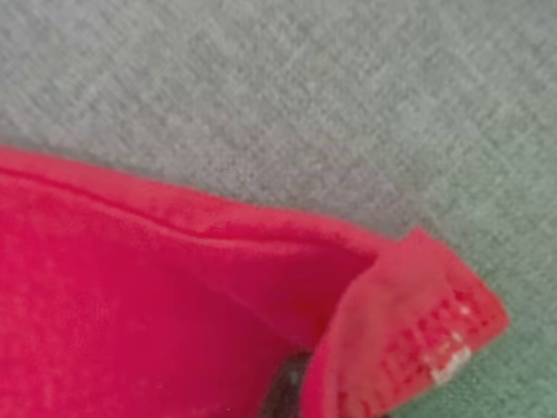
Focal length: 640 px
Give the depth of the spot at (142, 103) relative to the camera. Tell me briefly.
3.9 inches or so.

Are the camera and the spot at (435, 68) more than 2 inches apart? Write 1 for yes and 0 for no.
1

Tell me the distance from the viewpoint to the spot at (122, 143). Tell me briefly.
Roughly 4.0 inches from the viewpoint.

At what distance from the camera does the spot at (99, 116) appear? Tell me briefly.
Around 4.0 inches.

